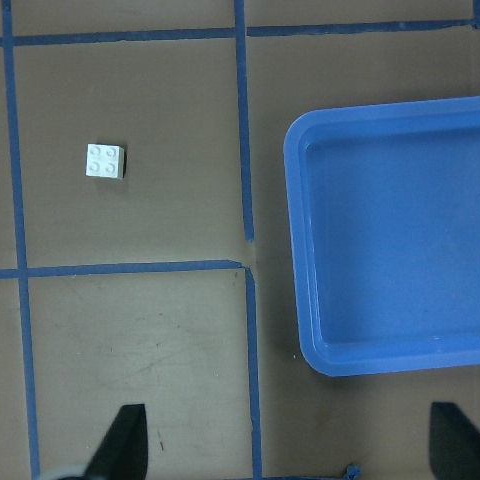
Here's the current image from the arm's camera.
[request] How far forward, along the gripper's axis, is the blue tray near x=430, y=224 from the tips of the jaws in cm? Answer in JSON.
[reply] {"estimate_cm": 33.5}
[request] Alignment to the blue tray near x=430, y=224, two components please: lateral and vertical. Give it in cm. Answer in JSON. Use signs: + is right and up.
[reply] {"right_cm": 17.0, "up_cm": 3.8}
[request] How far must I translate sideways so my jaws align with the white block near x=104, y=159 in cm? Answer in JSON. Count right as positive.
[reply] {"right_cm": -16.7}
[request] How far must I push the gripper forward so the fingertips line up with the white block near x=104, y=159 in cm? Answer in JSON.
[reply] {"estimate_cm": 32.1}
